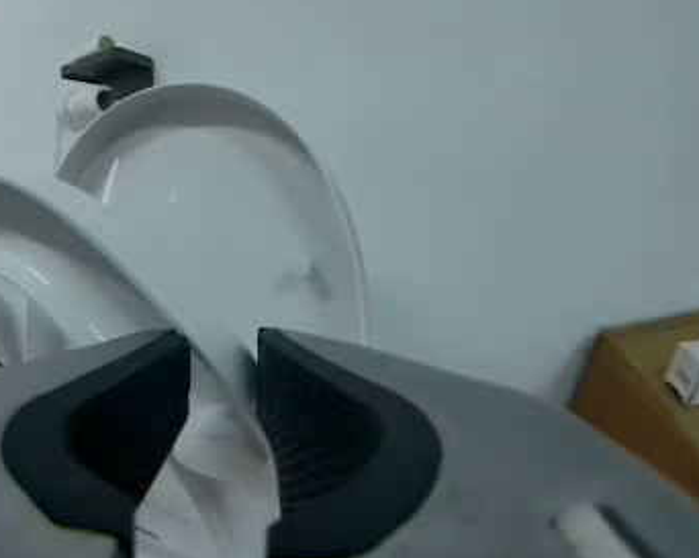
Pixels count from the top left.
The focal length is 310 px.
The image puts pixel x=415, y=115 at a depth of 385 mm.
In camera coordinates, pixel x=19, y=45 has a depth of 340 mm.
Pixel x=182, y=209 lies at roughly 253 mm from the camera.
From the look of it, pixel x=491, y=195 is 416 mm from the camera.
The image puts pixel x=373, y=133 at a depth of 398 mm.
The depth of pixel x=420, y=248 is 449 mm.
